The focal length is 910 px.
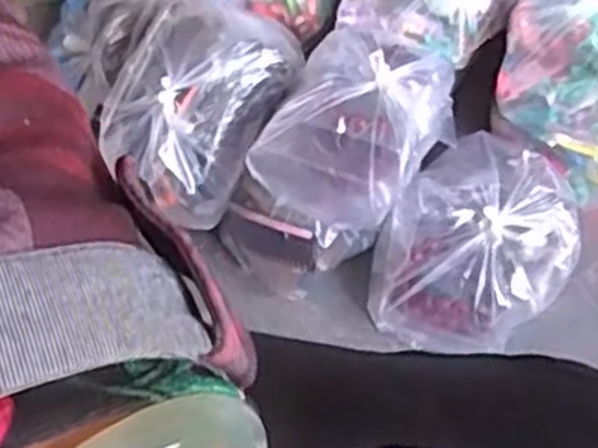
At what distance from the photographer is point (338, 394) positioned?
1.247 feet

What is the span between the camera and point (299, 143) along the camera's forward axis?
26.46 inches

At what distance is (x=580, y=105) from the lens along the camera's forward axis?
0.733 meters

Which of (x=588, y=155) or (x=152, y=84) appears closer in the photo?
(x=152, y=84)

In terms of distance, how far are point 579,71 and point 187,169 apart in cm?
32.2

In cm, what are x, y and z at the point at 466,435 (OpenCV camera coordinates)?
(6.7, 8.5, 38.0)

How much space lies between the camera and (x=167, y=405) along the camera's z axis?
0.187m

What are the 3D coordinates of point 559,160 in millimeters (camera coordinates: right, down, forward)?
(234, -58, 824)

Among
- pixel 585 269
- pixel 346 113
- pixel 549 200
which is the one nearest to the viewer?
pixel 346 113

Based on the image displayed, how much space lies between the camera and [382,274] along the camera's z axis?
794 mm

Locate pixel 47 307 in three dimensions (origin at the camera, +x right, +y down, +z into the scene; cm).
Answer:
(-5.2, 1.7, 18.7)

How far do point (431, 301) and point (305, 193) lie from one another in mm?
154

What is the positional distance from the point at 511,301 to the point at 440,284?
0.057 metres

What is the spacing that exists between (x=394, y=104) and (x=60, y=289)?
50.2 centimetres

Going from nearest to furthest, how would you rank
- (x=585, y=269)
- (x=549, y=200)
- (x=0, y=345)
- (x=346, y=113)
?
(x=0, y=345) < (x=346, y=113) < (x=549, y=200) < (x=585, y=269)

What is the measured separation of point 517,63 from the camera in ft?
2.460

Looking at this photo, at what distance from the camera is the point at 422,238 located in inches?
30.03

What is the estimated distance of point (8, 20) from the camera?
0.812ft

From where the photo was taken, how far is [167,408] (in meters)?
0.186

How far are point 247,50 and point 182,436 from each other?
0.559 meters

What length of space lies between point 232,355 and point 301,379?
0.175m

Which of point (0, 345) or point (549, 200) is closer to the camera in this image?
point (0, 345)
